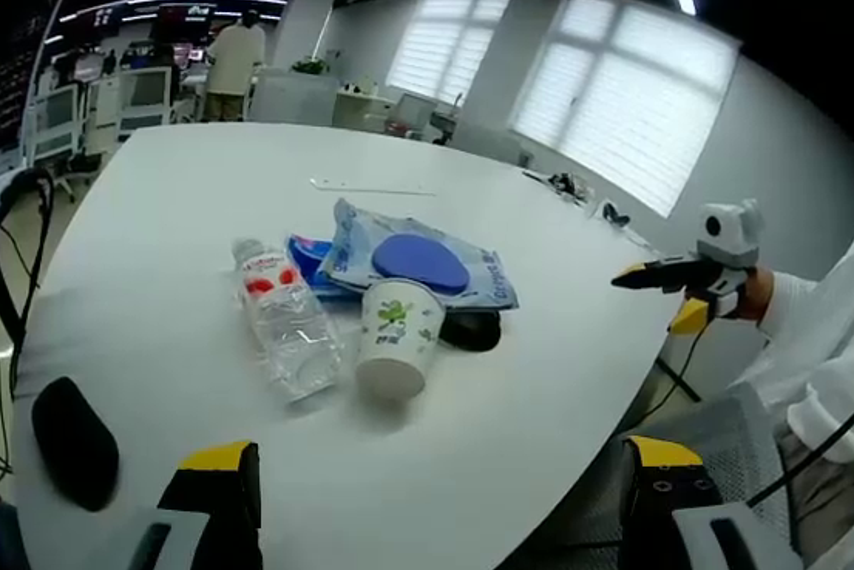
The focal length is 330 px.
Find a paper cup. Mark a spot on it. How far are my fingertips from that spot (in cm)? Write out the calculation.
Where the fingertips would meet: at (434, 428), depth ≈ 12.4 cm
Paper cup: at (402, 312), depth ≈ 25.0 cm
Ahead = object depth - fingertip depth = 25.0 - 12.4 = 12.6 cm
Right of the fingertips ≈ -2.7 cm
Down from the fingertips ≈ -4.3 cm
Total distance = √(ahead² + right² + down²) = √(12.6² + (-2.7)² + (-4.3)²) = 13.6 cm
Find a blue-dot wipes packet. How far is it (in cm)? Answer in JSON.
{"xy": [360, 229], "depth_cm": 34.3}
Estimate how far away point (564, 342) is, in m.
0.417
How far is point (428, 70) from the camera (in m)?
3.342
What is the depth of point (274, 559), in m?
0.124
